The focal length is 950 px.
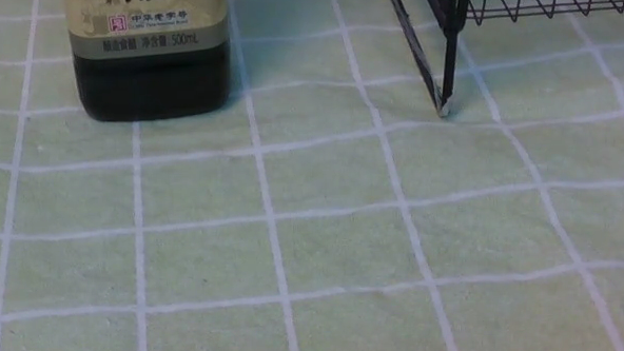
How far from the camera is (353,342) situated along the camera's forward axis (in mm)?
306

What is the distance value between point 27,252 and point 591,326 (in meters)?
0.19

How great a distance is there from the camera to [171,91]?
0.38m

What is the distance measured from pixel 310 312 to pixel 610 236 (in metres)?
0.11

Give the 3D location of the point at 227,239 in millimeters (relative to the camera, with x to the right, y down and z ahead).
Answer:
(-30, 23, 339)

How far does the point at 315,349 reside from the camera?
303mm

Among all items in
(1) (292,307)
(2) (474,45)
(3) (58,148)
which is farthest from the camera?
(2) (474,45)

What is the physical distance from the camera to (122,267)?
1.071 feet

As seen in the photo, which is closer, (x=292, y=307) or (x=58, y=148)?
(x=292, y=307)

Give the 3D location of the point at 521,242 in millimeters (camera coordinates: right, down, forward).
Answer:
(72, 24, 345)

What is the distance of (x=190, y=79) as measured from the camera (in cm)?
38.0

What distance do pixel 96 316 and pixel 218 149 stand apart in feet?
0.32

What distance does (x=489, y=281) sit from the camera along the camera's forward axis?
33.0 centimetres

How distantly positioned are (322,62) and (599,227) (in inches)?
5.55

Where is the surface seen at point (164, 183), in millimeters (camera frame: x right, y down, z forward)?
(-56, 3, 362)

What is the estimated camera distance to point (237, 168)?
0.37 m

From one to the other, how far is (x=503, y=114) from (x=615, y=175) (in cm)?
5.1

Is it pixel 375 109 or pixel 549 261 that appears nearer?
pixel 549 261

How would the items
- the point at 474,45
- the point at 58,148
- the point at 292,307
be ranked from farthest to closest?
1. the point at 474,45
2. the point at 58,148
3. the point at 292,307

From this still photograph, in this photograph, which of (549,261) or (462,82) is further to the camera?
(462,82)

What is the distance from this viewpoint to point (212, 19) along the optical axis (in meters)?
0.36

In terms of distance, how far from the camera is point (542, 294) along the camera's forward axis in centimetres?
32.6

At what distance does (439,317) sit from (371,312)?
0.02m
